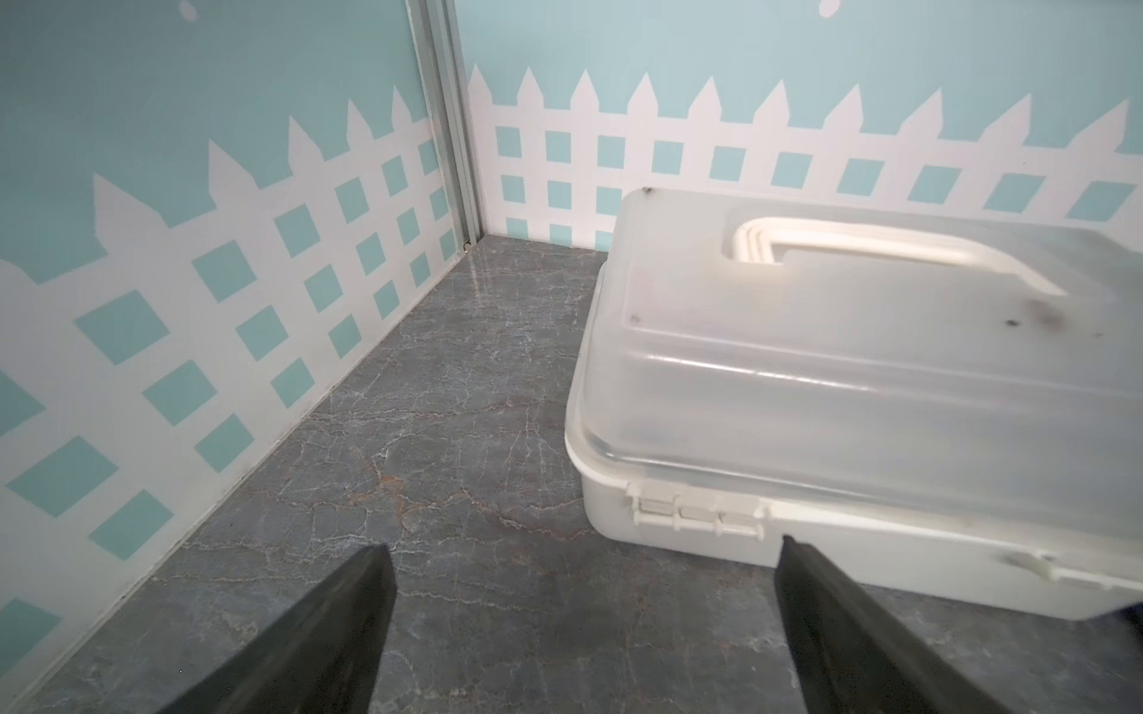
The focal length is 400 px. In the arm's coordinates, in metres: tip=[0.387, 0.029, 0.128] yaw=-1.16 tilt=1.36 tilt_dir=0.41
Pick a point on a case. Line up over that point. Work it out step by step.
Case: pixel (864, 384)
Spot straight below the gripper: (579, 703)
Error right in the image ≈ 0.093 m
Error up in the image ≈ 0.051 m
Image right, in the arm's axes = (cos(yaw), sin(yaw)) = (cos(-1.16), sin(-1.16)) = (0.399, -0.917)
Image up, in the arm's axes = (-sin(yaw), cos(yaw)) = (0.917, 0.399)
Move = error right * image right + error up * image up = 0.093 * (0.399, -0.917) + 0.051 * (0.917, 0.399) = (0.084, -0.065) m
New position = tip + move = (0.387, 0.029) + (0.084, -0.065) = (0.471, -0.036) m
Length of the move = sqrt(0.084^2 + (-0.065)^2) = 0.106 m
Lined up before the move (within 0.02 m)? 0.106 >= 0.02, so no
